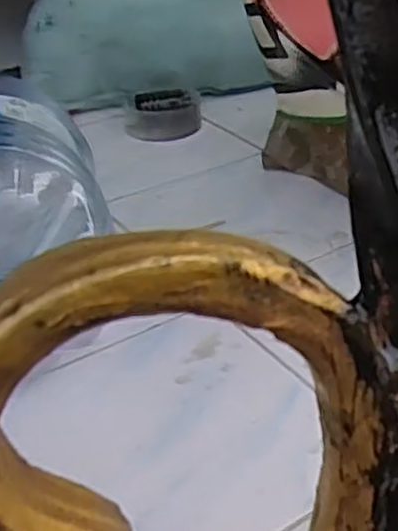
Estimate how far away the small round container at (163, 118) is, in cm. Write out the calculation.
Edge pixels: (125, 115), (201, 115)
Actual size ≈ 13.6 cm
Apparent size = 201 − 125 = 76 px
Focal length ≈ 740 px
Distance from the camera = focal length × actual size / apparent size = 740 × 13.6 / 76 = 132.4 cm
